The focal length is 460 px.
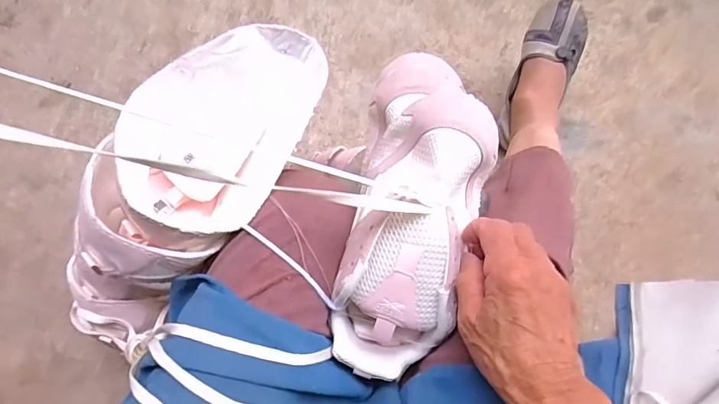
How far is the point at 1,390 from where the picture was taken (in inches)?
27.39

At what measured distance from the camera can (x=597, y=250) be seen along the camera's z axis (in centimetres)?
73.6

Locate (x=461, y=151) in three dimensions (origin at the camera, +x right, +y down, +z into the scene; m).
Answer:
(0.075, -0.037, 0.338)

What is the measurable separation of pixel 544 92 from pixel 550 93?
0.015 meters

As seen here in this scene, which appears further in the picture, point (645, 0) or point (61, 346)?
point (645, 0)

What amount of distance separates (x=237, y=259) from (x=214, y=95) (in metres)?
0.171

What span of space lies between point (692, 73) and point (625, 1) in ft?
0.589

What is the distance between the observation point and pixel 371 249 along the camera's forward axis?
33.8 cm

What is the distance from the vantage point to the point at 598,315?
709 millimetres

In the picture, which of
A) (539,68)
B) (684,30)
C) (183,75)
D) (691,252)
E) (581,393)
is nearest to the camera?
(581,393)

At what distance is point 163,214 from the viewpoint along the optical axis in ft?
1.443

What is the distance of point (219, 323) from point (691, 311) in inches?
27.35

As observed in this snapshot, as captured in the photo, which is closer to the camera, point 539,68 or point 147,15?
point 539,68

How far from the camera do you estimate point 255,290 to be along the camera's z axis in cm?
34.4

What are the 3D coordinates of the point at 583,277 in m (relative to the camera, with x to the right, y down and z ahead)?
(0.355, 0.119, 0.730)

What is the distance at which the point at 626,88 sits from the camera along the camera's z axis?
2.621 feet

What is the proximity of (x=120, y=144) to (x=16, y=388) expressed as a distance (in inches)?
21.98

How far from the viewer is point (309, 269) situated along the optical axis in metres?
0.357

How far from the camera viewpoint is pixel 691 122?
2.539 ft

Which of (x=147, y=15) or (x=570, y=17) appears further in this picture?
(x=147, y=15)

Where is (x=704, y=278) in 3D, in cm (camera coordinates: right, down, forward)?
(54.4, 12.0, 72.5)

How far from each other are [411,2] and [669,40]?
466 millimetres

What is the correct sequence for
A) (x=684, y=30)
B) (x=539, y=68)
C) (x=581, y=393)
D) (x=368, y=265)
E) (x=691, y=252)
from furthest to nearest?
(x=684, y=30)
(x=691, y=252)
(x=539, y=68)
(x=368, y=265)
(x=581, y=393)
